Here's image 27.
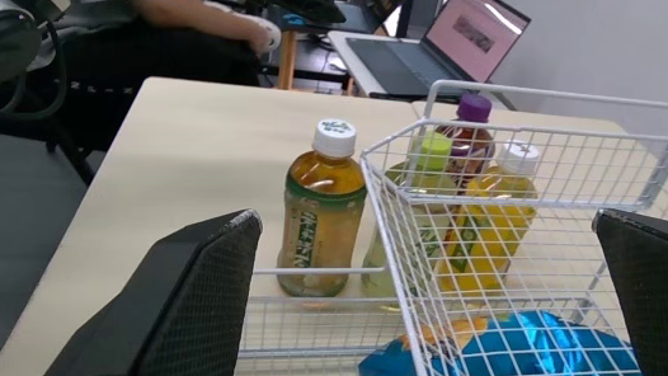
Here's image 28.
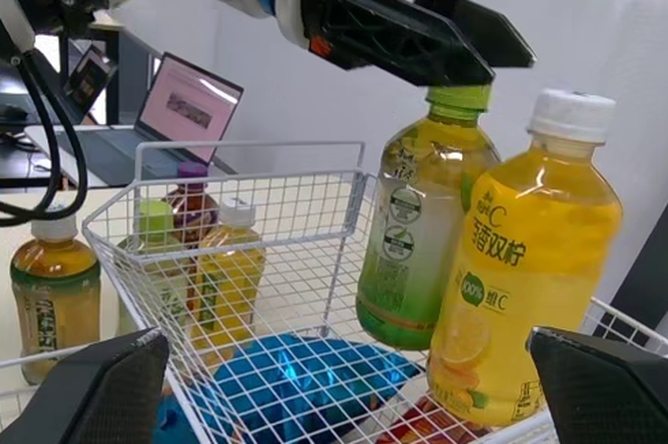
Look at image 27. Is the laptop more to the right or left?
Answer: Right
